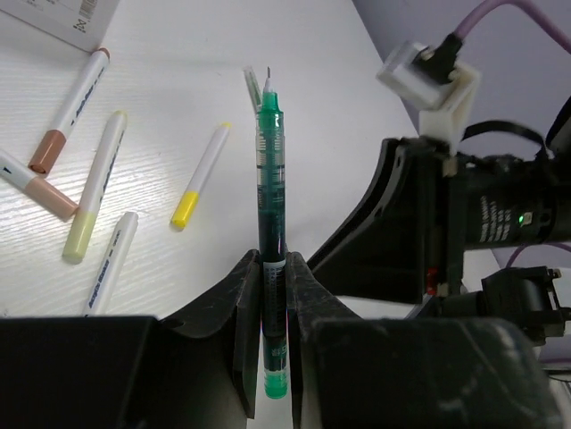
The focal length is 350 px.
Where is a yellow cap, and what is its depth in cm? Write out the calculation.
Pixel: (185, 210)
Edges: (176, 225), (193, 192)
Size in pixels = √((193 - 176)² + (225 - 192)²) = 37 px
True size ≈ 3.2 cm
Depth = focal length × true size / size in pixels = 350 × 3.2 / 37 = 30.3 cm
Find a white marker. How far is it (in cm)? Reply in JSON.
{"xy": [111, 264], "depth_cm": 23.5}
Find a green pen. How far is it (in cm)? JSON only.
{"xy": [269, 179], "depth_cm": 11.7}
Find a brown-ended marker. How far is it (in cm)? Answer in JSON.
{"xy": [71, 112], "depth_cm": 25.1}
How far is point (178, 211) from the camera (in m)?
0.284
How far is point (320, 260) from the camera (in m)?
0.250
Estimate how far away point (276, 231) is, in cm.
12.3
